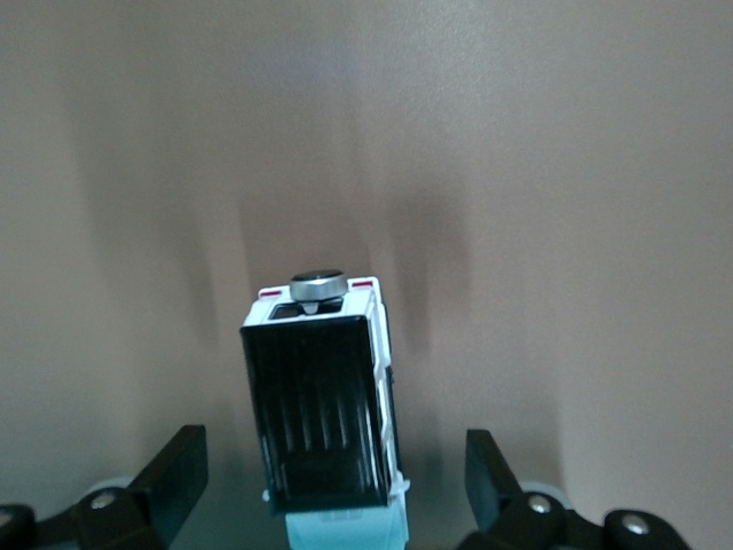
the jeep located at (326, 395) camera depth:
145 millimeters
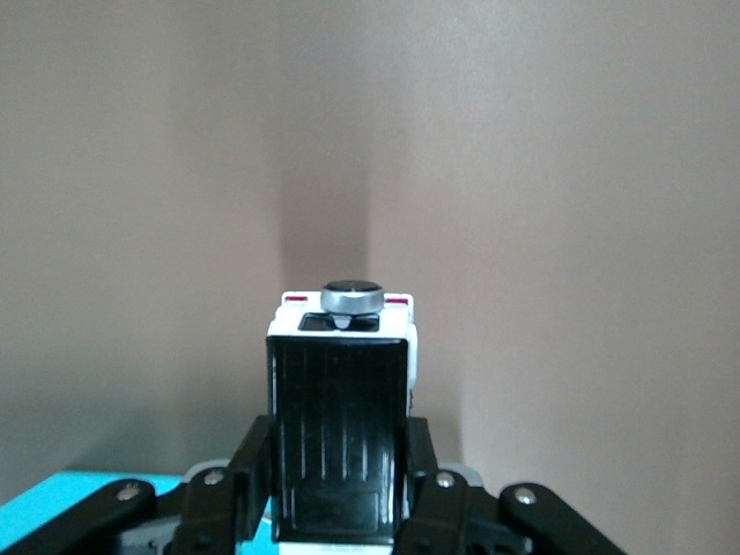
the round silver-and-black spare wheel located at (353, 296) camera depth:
162 millimeters
